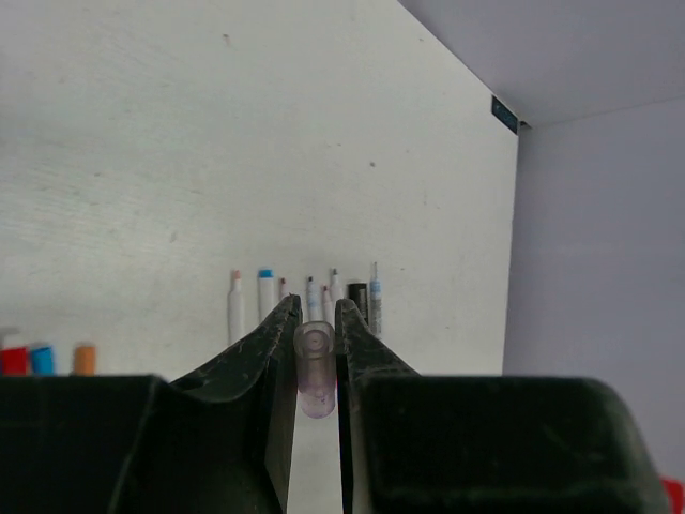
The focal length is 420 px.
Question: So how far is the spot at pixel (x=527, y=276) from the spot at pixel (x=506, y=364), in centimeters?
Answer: That's roughly 17.0 cm.

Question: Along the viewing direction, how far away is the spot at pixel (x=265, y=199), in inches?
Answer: Roughly 15.3 in.

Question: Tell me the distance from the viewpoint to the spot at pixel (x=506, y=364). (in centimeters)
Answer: Its depth is about 78.9 cm.

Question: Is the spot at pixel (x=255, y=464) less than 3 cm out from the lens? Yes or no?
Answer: no

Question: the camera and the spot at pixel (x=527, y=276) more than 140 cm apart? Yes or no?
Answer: no

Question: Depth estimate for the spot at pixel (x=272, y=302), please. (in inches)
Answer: Close to 15.2 in.

